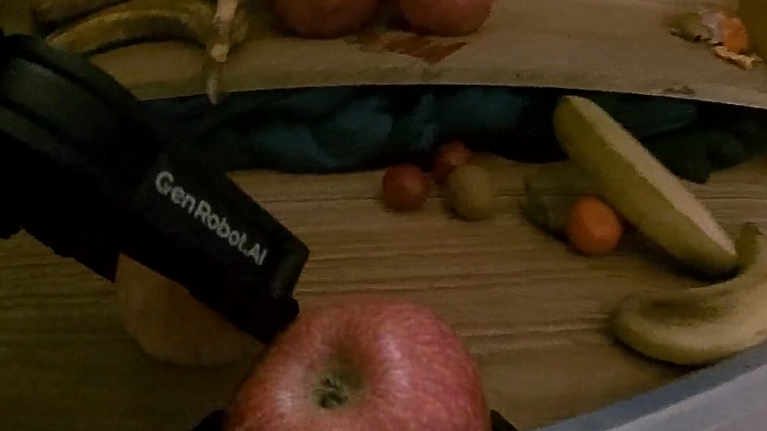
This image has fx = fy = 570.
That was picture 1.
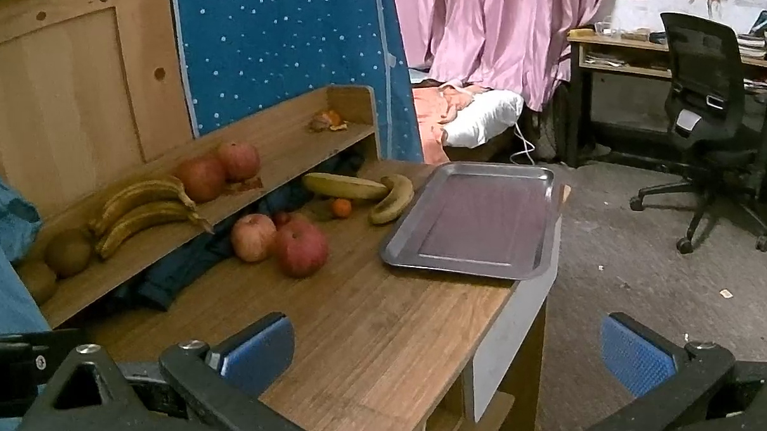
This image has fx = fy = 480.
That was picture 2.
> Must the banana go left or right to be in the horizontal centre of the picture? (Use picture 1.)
Left
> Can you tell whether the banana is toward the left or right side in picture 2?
Left
